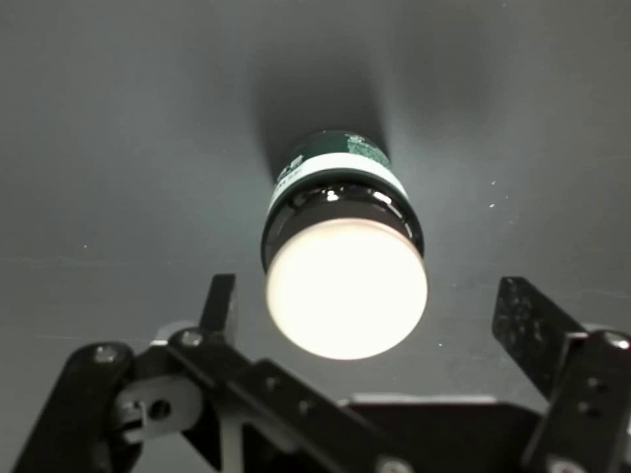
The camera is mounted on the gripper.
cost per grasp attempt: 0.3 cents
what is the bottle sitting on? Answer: the bottle is on a plain grey surface.
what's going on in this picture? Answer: a dark bottle with a white cap and a green and white label is on a plain grey surface, with black gripper fingers in front of it.
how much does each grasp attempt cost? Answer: 0.3 cents
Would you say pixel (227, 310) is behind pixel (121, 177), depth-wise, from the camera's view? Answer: no
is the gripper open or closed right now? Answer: it's open
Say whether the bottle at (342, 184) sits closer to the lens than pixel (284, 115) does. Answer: yes
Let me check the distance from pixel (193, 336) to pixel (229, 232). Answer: about 17.6 centimetres
